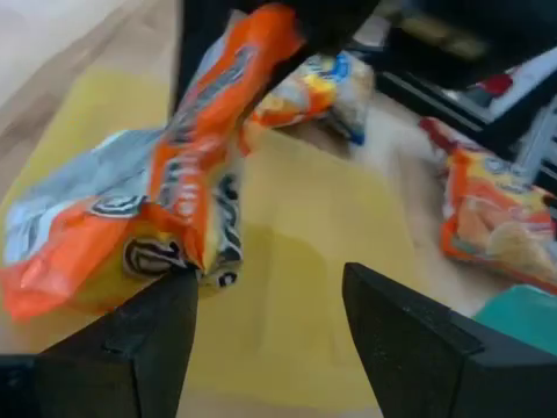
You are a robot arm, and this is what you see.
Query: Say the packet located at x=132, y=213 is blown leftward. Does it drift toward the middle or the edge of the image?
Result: The edge
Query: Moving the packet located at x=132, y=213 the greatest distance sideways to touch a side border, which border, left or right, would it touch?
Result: Right
